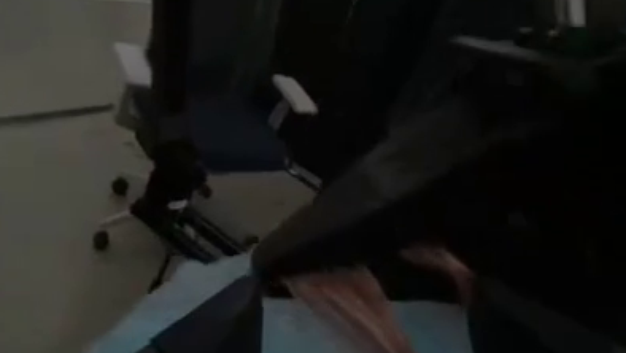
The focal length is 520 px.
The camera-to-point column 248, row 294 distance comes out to 0.095 meters.
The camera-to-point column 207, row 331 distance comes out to 0.078 meters.
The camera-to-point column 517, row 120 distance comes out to 0.133 meters.
